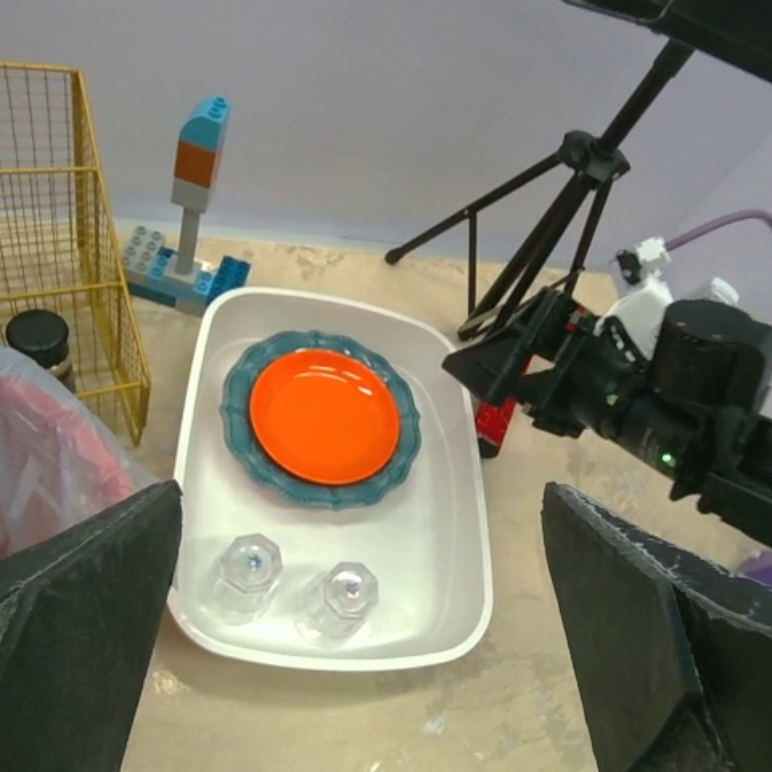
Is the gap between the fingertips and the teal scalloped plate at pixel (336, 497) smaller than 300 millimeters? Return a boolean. False
